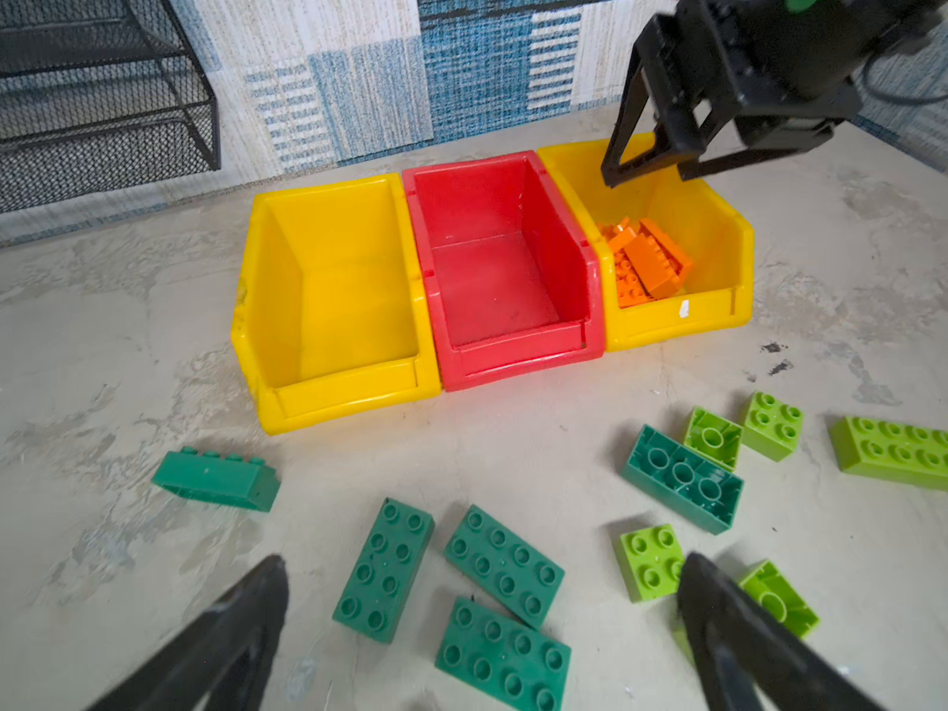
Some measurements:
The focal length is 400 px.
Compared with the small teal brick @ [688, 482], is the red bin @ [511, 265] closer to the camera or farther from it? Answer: farther
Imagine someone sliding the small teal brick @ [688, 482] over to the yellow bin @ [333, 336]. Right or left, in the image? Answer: left
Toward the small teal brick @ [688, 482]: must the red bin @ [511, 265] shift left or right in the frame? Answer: right
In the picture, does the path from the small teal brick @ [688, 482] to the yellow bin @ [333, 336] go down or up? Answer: up
